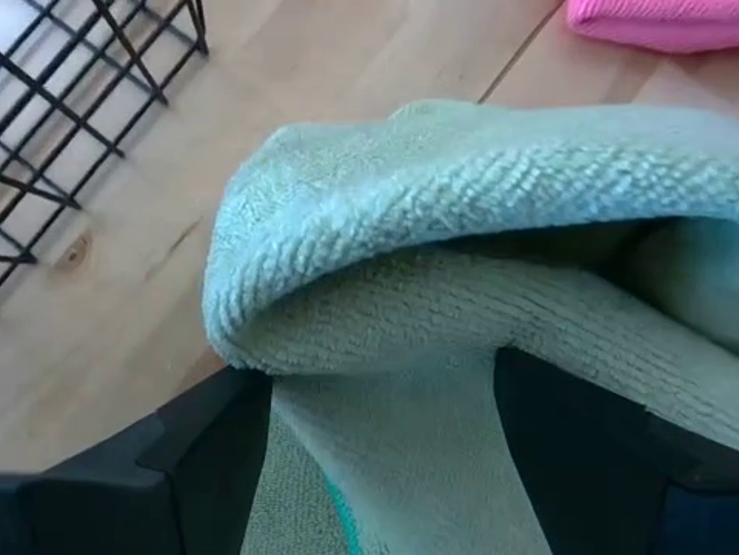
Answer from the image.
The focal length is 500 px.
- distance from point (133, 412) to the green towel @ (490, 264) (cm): 14.4
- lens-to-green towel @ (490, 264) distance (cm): 9.6
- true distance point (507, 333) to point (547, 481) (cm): 2.8
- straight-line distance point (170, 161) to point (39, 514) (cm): 17.1
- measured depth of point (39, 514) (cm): 3.5
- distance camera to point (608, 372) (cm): 9.9
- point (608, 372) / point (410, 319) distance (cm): 4.1
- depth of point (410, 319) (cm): 9.3
